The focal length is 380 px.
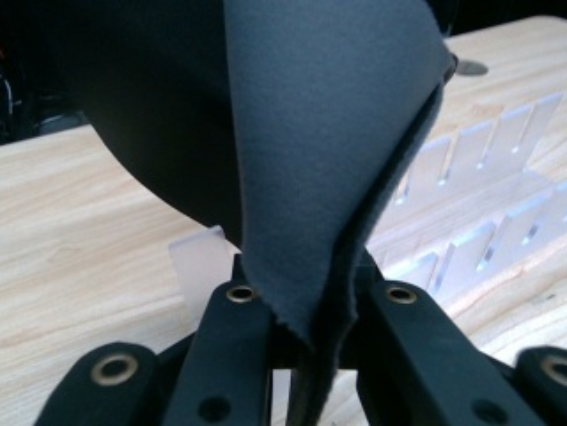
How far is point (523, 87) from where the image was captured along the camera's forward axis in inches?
17.13

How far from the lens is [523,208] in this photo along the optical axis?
0.652 feet

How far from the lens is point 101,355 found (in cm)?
5.9

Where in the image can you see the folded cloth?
(310,132)

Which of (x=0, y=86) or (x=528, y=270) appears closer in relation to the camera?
(x=528, y=270)

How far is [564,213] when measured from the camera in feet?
0.781

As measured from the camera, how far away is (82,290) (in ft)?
0.782

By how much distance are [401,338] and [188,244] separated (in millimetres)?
137

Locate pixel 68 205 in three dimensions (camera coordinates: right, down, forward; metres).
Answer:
(-0.173, -0.006, 0.296)

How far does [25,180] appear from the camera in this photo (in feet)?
1.047

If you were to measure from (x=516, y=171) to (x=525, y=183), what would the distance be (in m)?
0.012

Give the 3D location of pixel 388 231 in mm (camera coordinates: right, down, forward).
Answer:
(73, 13, 273)

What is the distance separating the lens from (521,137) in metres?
0.292

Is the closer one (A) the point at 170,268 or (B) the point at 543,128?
(A) the point at 170,268

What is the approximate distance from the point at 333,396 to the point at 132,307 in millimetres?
129

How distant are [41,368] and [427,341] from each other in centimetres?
21.8

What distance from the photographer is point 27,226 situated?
278mm

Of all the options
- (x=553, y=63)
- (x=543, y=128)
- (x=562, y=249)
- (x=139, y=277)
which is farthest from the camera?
(x=553, y=63)
